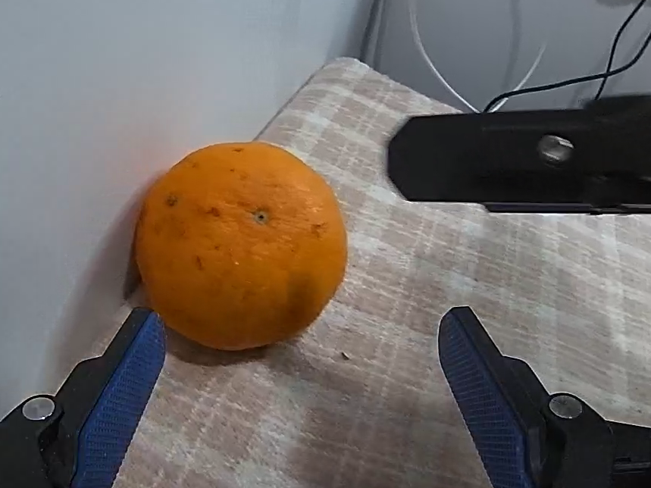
1. How wide does the hand have to open to take the orange (millimeters)? Leave out the unit.
68
